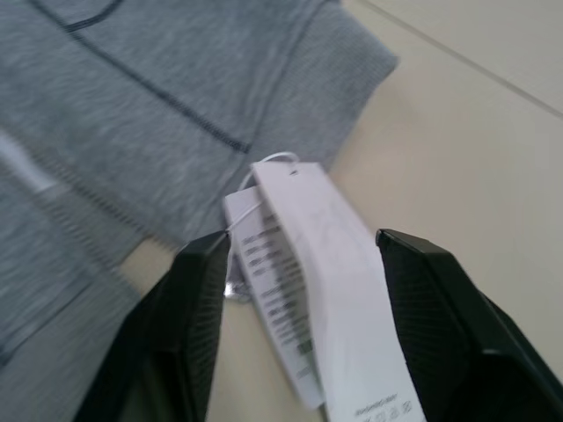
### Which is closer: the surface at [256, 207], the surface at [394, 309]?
surface at [394, 309]

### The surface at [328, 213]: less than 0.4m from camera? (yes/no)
yes

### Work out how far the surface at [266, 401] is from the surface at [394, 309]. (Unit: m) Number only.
0.074

